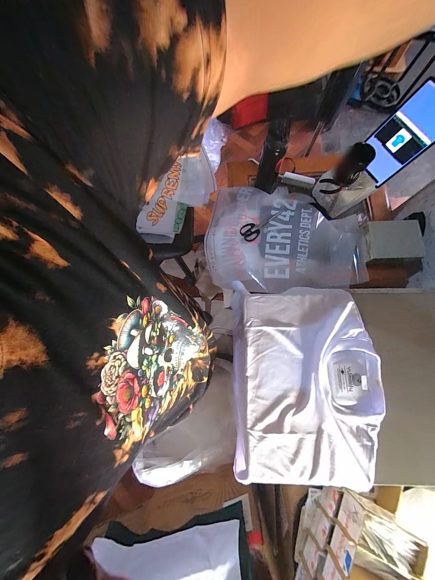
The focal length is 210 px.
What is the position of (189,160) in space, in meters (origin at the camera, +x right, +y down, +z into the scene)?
(-0.095, -0.445, 0.713)

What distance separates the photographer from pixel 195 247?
55.30 inches

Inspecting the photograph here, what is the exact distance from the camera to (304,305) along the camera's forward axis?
0.486m

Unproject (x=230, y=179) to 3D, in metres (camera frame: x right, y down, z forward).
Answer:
(0.059, -0.510, 0.961)

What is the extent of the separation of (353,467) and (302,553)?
0.402 meters

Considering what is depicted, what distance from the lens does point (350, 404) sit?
431mm

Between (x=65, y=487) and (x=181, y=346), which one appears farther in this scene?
(x=181, y=346)

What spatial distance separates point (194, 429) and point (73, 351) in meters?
1.016

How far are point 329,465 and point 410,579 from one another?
1.148 ft

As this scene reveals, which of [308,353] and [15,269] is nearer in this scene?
[15,269]

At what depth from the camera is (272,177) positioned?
852 mm

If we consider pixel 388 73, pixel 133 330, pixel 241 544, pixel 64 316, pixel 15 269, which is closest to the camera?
pixel 15 269

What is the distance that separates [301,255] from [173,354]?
1.967 feet

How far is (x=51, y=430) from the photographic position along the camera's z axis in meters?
0.154

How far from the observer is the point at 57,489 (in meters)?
0.158

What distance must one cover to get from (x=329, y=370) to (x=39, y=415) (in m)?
0.484

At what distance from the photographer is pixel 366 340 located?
1.483 feet

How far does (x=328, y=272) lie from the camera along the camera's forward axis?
2.485ft

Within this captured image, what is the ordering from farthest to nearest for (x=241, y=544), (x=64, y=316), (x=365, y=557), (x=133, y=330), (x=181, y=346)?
(x=241, y=544) → (x=365, y=557) → (x=181, y=346) → (x=133, y=330) → (x=64, y=316)

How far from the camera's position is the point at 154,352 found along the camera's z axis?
257 millimetres

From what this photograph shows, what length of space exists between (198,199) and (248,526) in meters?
1.067

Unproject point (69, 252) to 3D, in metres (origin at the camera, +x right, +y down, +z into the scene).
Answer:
(-0.113, -0.029, 0.158)
